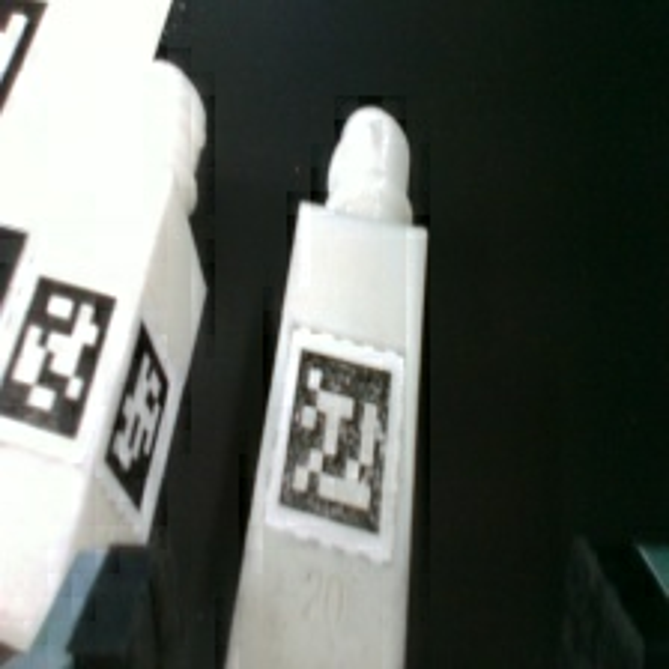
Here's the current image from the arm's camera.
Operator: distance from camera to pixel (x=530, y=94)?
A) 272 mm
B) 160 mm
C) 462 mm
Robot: B
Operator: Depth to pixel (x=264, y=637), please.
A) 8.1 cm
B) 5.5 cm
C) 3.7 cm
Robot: A
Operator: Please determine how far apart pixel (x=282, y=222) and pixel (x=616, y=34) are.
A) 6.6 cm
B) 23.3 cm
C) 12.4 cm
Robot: C
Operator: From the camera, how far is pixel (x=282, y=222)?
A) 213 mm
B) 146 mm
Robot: B
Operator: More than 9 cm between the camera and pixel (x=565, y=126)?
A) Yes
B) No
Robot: A
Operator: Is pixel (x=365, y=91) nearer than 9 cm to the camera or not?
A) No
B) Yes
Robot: A
